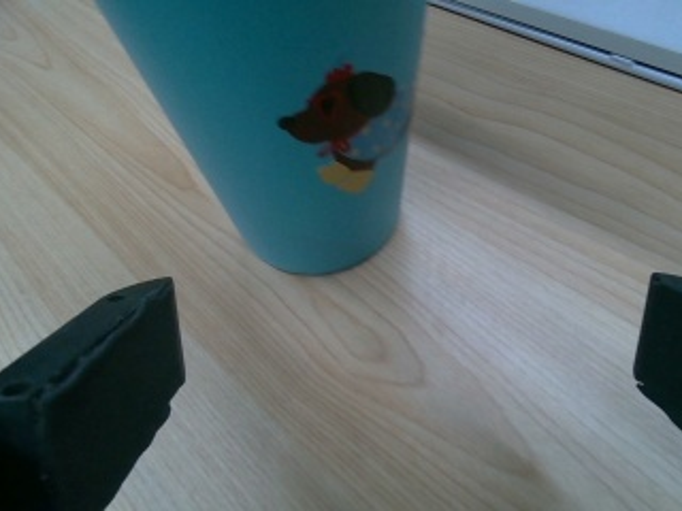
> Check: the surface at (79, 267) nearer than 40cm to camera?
yes
